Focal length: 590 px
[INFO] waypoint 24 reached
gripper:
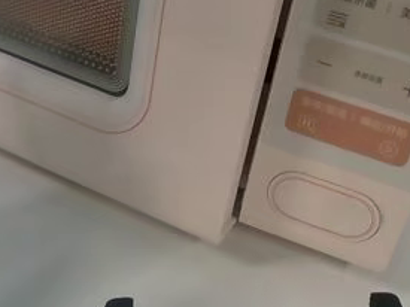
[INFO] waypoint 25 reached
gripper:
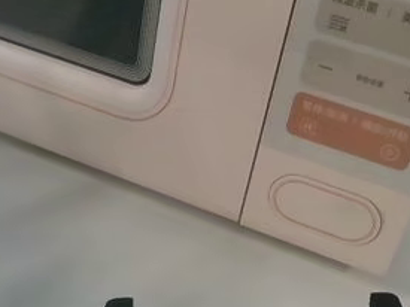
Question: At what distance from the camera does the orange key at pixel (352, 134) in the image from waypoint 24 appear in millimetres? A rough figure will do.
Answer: 273 millimeters

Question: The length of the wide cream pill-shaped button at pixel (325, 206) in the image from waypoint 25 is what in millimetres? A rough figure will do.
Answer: 57 millimeters

